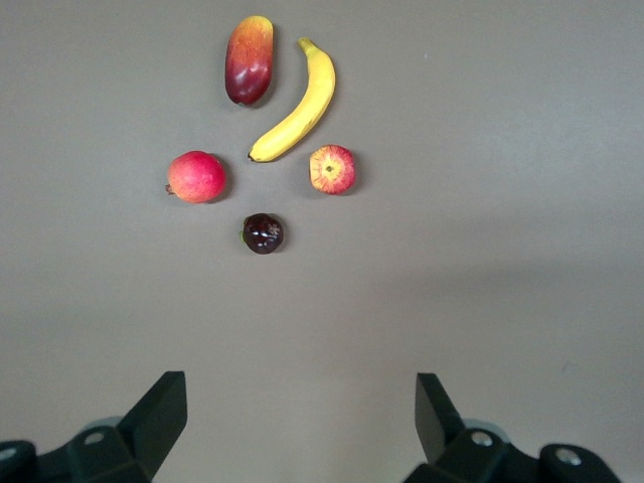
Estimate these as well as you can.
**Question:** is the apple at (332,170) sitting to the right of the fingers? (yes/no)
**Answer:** yes

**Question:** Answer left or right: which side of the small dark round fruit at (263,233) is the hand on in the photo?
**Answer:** right

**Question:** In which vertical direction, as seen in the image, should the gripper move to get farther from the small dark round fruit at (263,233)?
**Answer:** down

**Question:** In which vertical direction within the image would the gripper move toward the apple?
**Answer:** up

